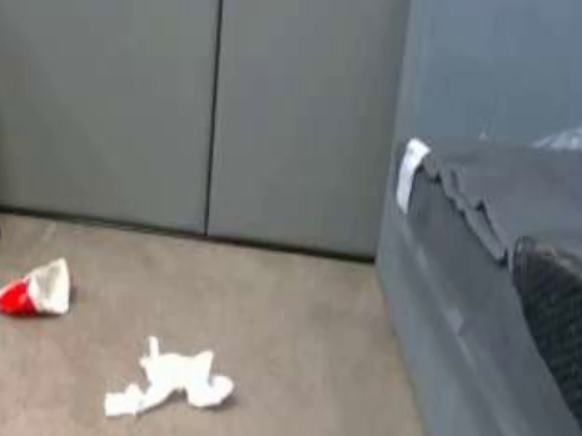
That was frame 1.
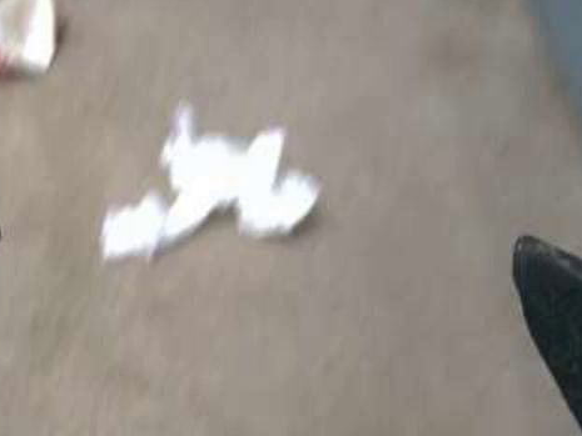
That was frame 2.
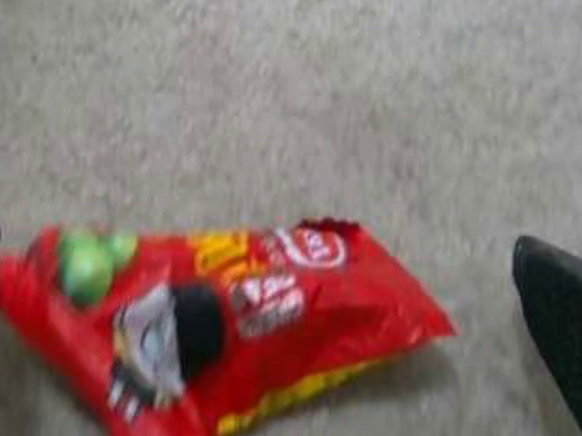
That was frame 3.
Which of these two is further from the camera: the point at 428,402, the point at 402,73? the point at 402,73
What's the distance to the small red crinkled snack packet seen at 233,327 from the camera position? 105 millimetres
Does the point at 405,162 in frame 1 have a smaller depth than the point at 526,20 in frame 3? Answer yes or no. no
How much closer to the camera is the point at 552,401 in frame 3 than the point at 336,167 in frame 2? 537 millimetres
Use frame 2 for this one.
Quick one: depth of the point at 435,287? 561 millimetres
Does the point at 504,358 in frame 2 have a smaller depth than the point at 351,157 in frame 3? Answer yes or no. no
